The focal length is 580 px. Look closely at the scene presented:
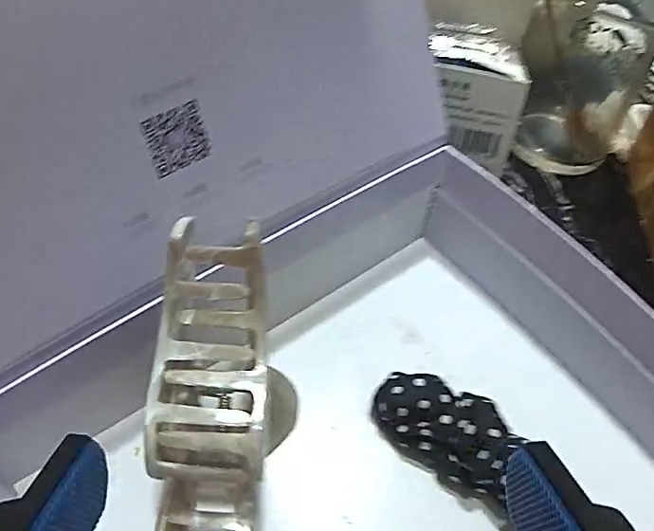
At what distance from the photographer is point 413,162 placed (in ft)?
0.749

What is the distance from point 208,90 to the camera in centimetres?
16.9

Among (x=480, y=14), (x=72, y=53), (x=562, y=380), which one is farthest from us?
(x=480, y=14)

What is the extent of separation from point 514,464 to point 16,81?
153 mm

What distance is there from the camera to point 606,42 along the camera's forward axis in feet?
1.013

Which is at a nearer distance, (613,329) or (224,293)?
(224,293)

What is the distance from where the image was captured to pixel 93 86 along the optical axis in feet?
0.484

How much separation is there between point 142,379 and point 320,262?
0.269 ft

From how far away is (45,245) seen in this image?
0.153 metres

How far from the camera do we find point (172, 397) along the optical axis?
0.162 m

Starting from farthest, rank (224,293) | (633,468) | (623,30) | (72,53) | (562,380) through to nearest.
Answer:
1. (623,30)
2. (562,380)
3. (633,468)
4. (224,293)
5. (72,53)

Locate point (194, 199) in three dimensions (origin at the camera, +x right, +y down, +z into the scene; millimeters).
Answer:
(-41, -21, 178)

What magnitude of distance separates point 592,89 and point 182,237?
0.890 ft

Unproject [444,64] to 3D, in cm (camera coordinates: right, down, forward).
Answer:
(5.5, -9.4, 25.7)

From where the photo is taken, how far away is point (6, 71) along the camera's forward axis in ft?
0.432

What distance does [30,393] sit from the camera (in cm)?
16.4

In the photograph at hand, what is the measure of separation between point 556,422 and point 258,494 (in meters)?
0.122

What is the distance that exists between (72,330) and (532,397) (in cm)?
17.7

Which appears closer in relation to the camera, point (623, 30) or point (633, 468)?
point (633, 468)

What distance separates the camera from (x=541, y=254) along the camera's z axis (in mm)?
221

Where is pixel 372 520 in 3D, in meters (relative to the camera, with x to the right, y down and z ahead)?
(0.017, 0.090, 0.192)

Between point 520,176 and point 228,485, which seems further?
point 520,176
